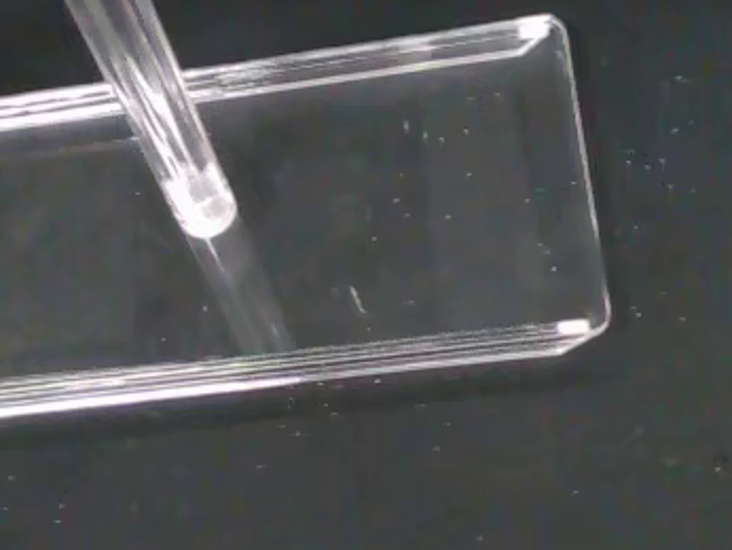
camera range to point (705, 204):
33.4 cm
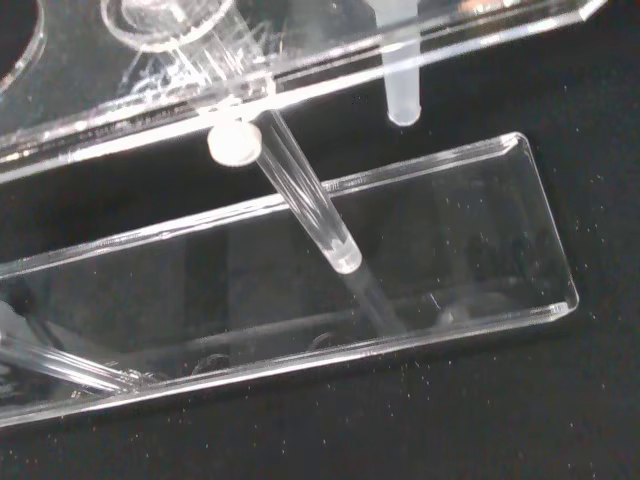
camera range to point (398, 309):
29.2 cm
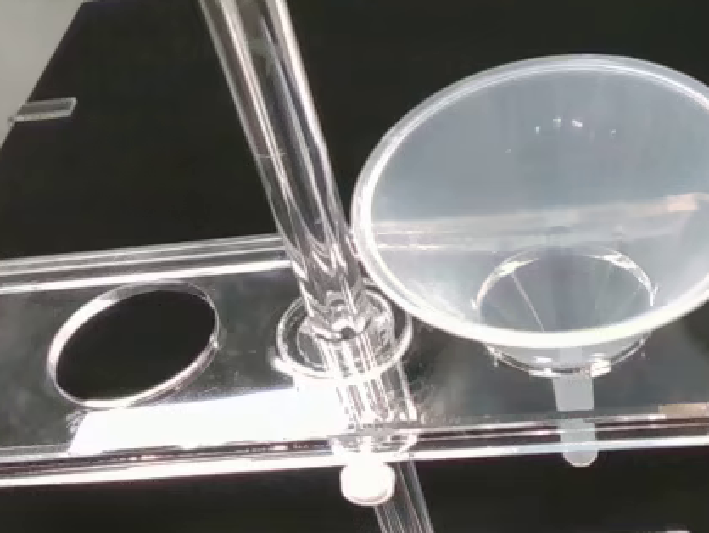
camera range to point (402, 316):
26.3 cm
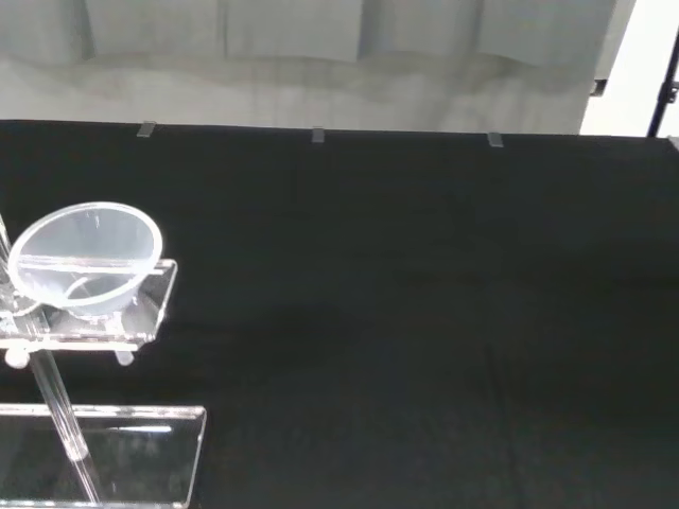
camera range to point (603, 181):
91.4 cm
